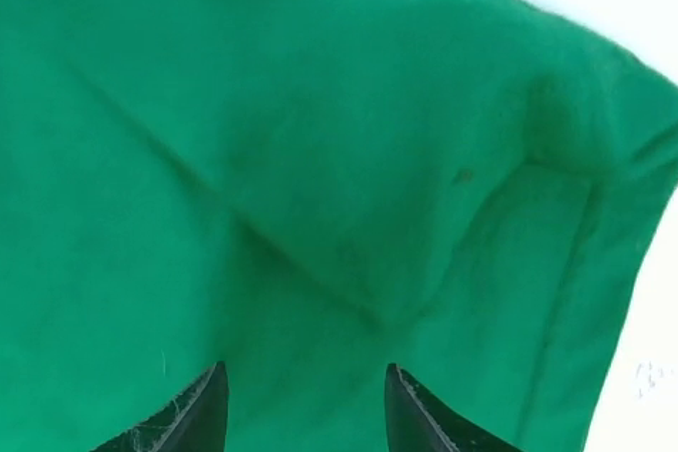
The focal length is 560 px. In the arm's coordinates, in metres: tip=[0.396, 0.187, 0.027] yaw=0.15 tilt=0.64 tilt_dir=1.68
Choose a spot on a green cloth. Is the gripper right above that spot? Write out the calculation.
Green cloth: at (309, 174)
Going straight down, the gripper lands at: (304, 367)
Error right in the image ≈ 0.002 m
Error up in the image ≈ 0.054 m
Image right, in the arm's axes = (cos(yaw), sin(yaw)) = (cos(0.15), sin(0.15)) = (0.989, 0.149)
Image up, in the arm's axes = (-sin(yaw), cos(yaw)) = (-0.149, 0.989)
Move = error right · image right + error up · image up = 0.002 · (0.989, 0.149) + 0.054 · (-0.149, 0.989) = (-0.006, 0.054) m
New position = tip + move = (0.396, 0.187) + (-0.006, 0.054) = (0.390, 0.241) m
Length of the move = √((-0.006)² + 0.054²) = 0.054 m
Lined up (within 0.02 m)? 0.054 ≥ 0.02, so no
